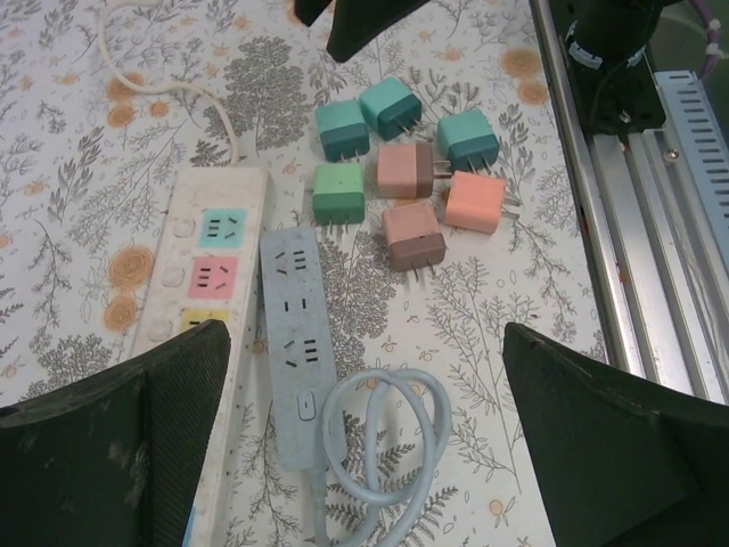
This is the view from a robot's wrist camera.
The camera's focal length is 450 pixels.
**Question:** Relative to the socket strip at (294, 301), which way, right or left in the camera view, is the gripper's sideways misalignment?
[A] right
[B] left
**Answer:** A

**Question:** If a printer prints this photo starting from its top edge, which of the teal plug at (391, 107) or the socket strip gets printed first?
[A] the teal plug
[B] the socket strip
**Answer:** A

